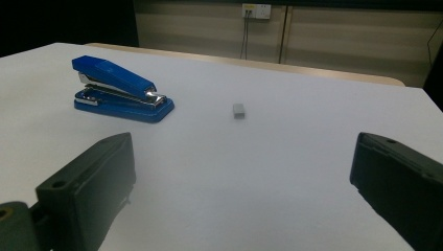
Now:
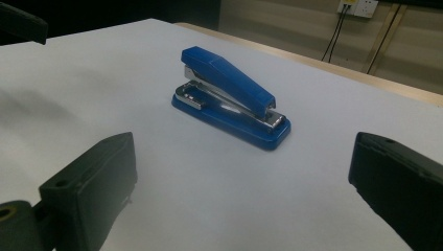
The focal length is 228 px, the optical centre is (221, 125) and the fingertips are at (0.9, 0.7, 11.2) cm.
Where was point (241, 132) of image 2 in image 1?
[130, 113]
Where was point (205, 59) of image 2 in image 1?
[92, 63]
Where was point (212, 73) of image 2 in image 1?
[100, 74]
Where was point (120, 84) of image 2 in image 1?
[23, 101]
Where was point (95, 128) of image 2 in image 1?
[3, 138]
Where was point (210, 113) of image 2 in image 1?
[106, 106]
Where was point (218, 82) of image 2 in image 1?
[106, 79]
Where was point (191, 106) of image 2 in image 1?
[89, 104]
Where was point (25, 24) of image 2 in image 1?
out of view
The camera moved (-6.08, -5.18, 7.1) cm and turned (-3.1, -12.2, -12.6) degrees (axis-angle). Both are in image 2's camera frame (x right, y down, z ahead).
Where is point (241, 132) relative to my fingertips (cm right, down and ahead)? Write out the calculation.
Match in image 1: (130, 113)
Lens distortion: small
Corrected for the turn = (130, 113) rotated by (3.1, 12.2, 12.6) degrees = (188, 88)
Parallax in x = 188 − 241 = -53 px
Pixels from centre = 188 − 221 = -33 px
Depth = (focal length × move right − pixels from centre × move ahead) / parallax = (228 × (-6.08) − (-33) × 7.1) / (-53) = (-1386.24 − (-234.3)) / (-53) = -1151.94 / (-53) = 21.7 cm
Right of the camera = (x − centre x) × depth / focal length = (241 − 221) × 21.7 / 228 = 1.9 cm
Down from the camera = (y − centre y) × depth / focal length = (132 − 125) × 21.7 / 228 = 0.7 cm
Offset = (right, down, depth) − fingertips = (1.9, 0.7, 21.7) − (0.9, 0.7, 11.2) = (1.0, 0.0, 10.5) cm
Between the fingers? no
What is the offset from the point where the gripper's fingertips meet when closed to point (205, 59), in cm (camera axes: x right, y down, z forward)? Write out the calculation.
Match in image 1: (92, 63)
Lens distortion: small
Corrected for the turn = (92, 63) rotated by (3.1, 12.2, 12.6) degrees = (164, 35)
Parallax in x = 164 − 205 = -41 px
Pixels from centre = 164 − 221 = -57 px
Depth = (focal length × move right − pixels from centre × move ahead) / parallax = (228 × (-6.08) − (-57) × 7.1) / (-41) = (-1386.24 − (-404.7)) / (-41) = -981.54 / (-41) = 23.9 cm
Right of the camera = (x − centre x) × depth / focal length = (205 − 221) × 23.9 / 228 = -1.7 cm
Down from the camera = (y − centre y) × depth / focal length = (59 − 125) × 23.9 / 228 = -6.9 cm
Offset = (right, down, depth) − fingertips = (-1.7, -6.9, 23.9) − (0.9, 0.7, 11.2) = (-2.6, -7.6, 12.7) cm
Between the fingers? no
